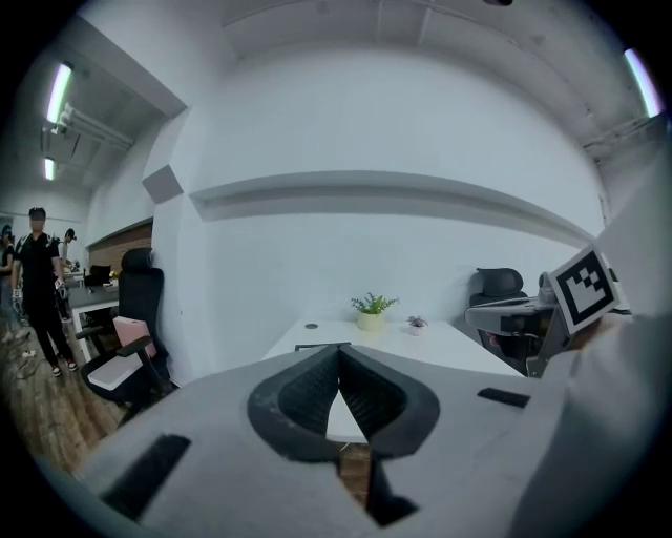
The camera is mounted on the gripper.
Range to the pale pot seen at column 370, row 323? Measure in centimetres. Approximately 69.1 centimetres
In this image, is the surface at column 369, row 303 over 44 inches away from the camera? Nope
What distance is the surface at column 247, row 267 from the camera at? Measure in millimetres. Approximately 869 millimetres
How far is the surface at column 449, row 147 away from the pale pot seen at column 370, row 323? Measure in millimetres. Approximately 987 millimetres
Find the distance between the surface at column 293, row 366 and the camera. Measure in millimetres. Approximately 77 millimetres
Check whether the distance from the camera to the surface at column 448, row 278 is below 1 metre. Yep
